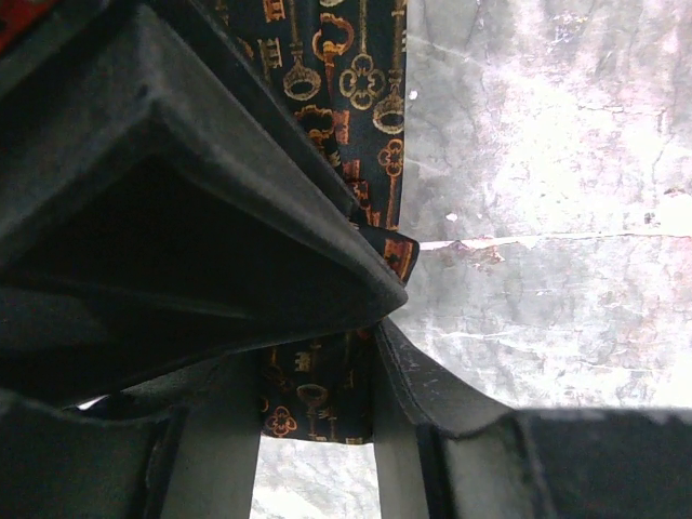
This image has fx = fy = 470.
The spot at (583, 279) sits 14.5 cm from the camera.
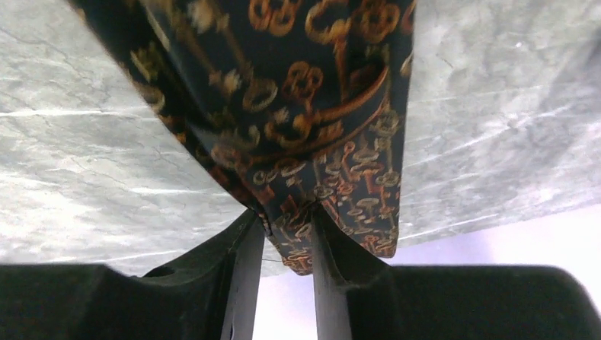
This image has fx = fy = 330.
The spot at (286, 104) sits 8.2 cm from the camera.
